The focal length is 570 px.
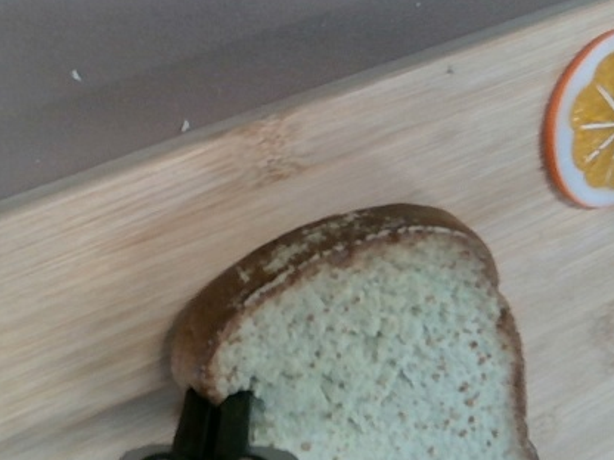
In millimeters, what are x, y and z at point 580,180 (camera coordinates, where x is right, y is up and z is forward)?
(88, 16, 192)

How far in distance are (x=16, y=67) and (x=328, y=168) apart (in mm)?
84

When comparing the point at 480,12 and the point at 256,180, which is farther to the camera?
the point at 480,12

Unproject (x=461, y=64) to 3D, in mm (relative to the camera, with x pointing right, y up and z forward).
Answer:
(43, 47, 165)

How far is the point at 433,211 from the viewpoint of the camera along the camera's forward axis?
6.74 inches

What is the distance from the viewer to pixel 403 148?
0.544 ft

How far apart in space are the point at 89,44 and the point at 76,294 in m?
0.063

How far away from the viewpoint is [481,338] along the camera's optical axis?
0.580ft

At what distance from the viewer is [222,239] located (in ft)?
0.501

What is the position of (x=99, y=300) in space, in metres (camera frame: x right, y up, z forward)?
(-0.054, -0.018, 0.145)

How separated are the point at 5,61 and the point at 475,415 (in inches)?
6.73

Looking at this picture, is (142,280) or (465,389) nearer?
(142,280)

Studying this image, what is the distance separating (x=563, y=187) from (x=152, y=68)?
0.134 meters

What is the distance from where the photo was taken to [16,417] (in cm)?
14.7

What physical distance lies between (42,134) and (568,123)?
15.4 cm

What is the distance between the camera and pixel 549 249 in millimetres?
202

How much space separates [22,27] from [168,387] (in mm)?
103

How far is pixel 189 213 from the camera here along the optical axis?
14.7 cm

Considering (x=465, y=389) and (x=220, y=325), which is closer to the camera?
(x=220, y=325)

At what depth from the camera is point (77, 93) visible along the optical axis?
0.458 feet

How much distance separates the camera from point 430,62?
0.529ft
